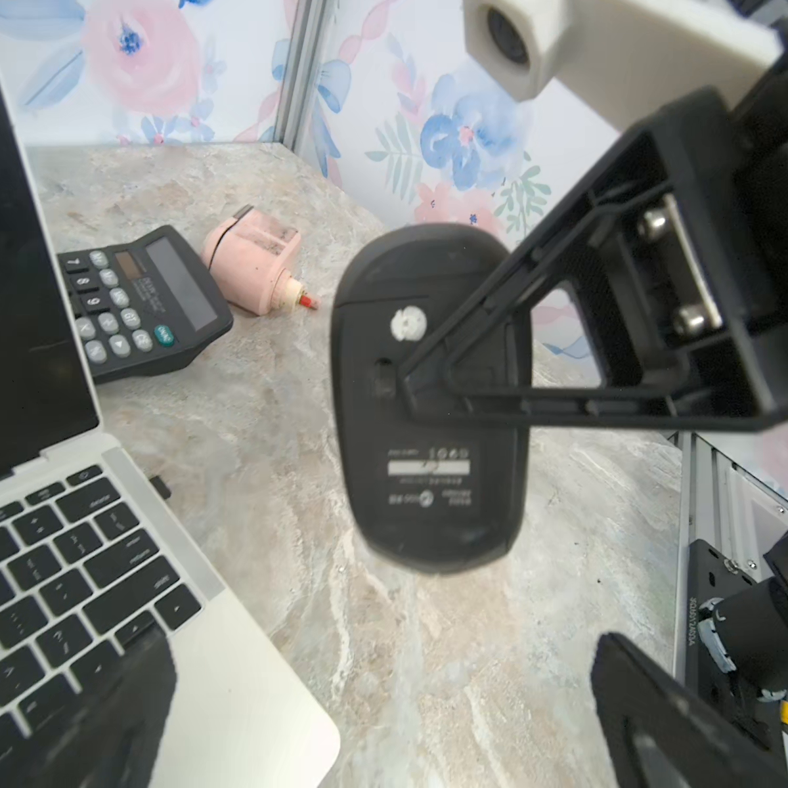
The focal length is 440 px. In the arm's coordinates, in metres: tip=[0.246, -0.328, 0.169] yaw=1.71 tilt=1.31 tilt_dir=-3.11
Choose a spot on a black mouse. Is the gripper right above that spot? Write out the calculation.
Black mouse: at (430, 479)
Spot straight below the gripper: (260, 781)
Error right in the picture: about 0.012 m
Error up in the picture: about 0.043 m
Picture right, in the arm's axes = (cos(yaw), sin(yaw)) = (cos(1.71), sin(1.71)) = (-0.139, 0.990)
Picture up, in the arm's axes = (-sin(yaw), cos(yaw)) = (-0.990, -0.139)
Move = error right * picture right + error up * picture up = 0.012 * (-0.139, 0.990) + 0.043 * (-0.990, -0.139) = (-0.044, 0.006) m
Goal = tip + move = (0.246, -0.328) + (-0.044, 0.006) = (0.202, -0.322) m
Distance to move = sqrt((-0.044)^2 + 0.006^2) = 0.044 m
Lined up (within 0.02 m)? 0.044 >= 0.02, so no
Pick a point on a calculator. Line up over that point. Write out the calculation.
Calculator: at (147, 308)
Spot straight below the gripper: (260, 781)
Error right in the picture: about -0.136 m
Error up in the picture: about 0.242 m
Picture right, in the arm's axes = (cos(yaw), sin(yaw)) = (cos(1.71), sin(1.71)) = (-0.139, 0.990)
Picture up, in the arm's axes = (-sin(yaw), cos(yaw)) = (-0.990, -0.139)
Move = error right * picture right + error up * picture up = -0.136 * (-0.139, 0.990) + 0.242 * (-0.990, -0.139) = (-0.221, -0.168) m
Goal = tip + move = (0.246, -0.328) + (-0.221, -0.168) = (0.025, -0.496) m
Distance to move = sqrt((-0.221)^2 + (-0.168)^2) = 0.278 m
Lined up to begin with (within 0.02 m)? 0.278 >= 0.02, so no
